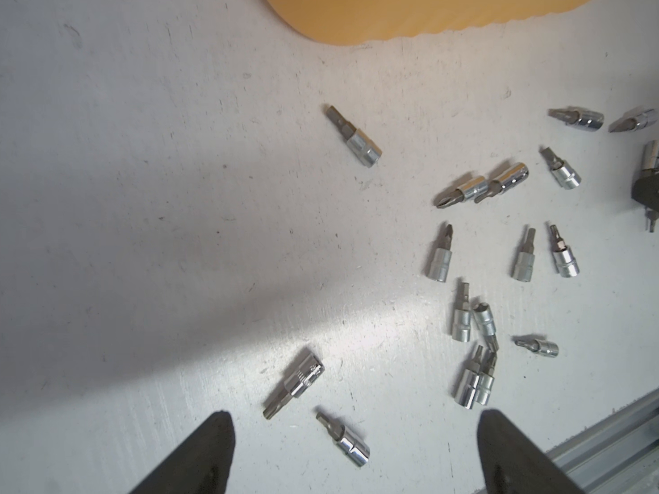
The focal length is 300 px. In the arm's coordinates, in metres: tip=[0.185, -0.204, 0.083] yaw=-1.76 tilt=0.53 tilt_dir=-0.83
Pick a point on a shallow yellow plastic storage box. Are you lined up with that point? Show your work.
Shallow yellow plastic storage box: pixel (347, 3)
Going straight down, the gripper lands at: (287, 333)
Offset right in the image: about 0.012 m
Offset up in the image: about 0.130 m
Image right, in the arm's axes = (cos(yaw), sin(yaw)) = (cos(-1.76), sin(-1.76)) = (-0.188, -0.982)
Image up, in the arm's axes = (-sin(yaw), cos(yaw)) = (0.982, -0.188)
Move = offset right * image right + offset up * image up = 0.012 * (-0.188, -0.982) + 0.130 * (0.982, -0.188) = (0.125, -0.036) m
Goal = tip + move = (0.185, -0.204) + (0.125, -0.036) = (0.310, -0.240) m
Length of the move = sqrt(0.125^2 + (-0.036)^2) = 0.130 m
Lined up (within 0.02 m)? 0.130 >= 0.02, so no
